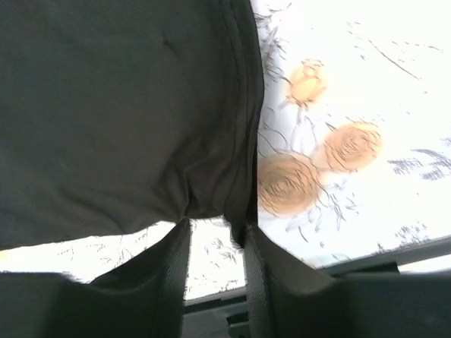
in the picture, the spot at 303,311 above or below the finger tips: Below.
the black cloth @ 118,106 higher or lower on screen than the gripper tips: Higher.
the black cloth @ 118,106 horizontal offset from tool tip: 54 mm left.
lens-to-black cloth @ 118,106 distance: 163 mm.
